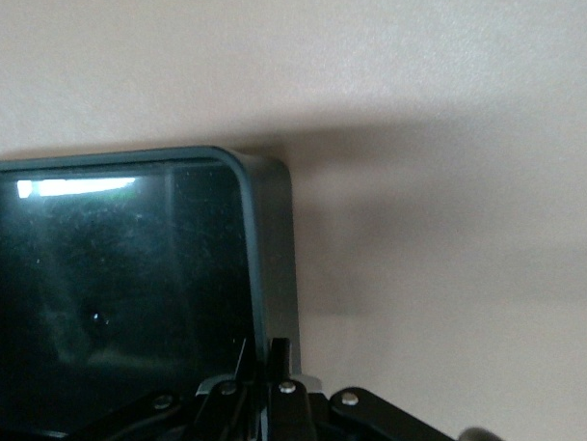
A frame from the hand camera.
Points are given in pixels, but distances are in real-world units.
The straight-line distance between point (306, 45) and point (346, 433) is 0.18m.
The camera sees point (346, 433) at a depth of 0.10m.
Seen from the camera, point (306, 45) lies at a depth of 0.19m.
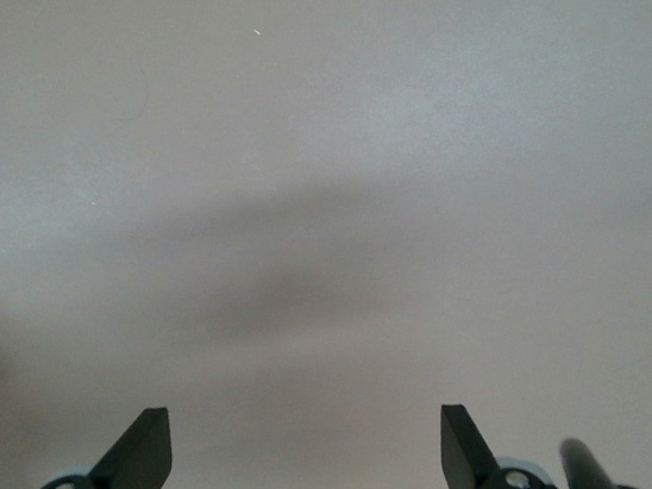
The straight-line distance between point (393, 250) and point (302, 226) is 0.09m.
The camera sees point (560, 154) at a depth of 0.42m.
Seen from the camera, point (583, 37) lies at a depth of 0.40m.
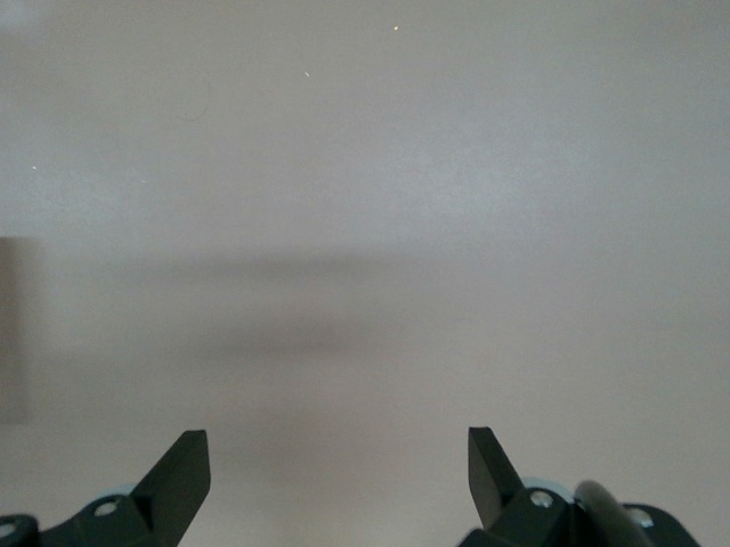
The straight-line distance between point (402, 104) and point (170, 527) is 0.48m.
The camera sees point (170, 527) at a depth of 0.12m.
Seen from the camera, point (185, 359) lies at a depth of 0.57m.
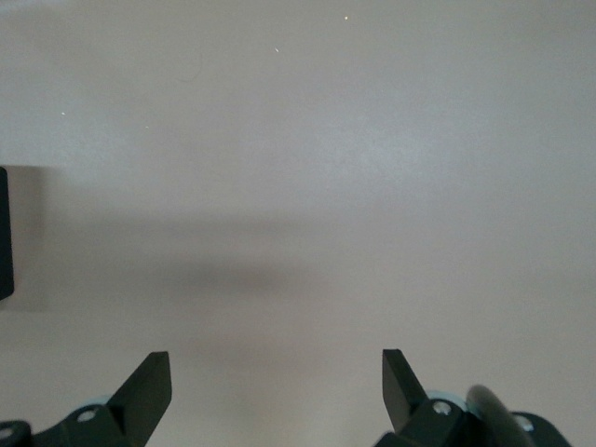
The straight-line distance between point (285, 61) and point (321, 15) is 0.09m.
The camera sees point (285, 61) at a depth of 0.55m.
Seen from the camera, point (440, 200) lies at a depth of 0.57m.
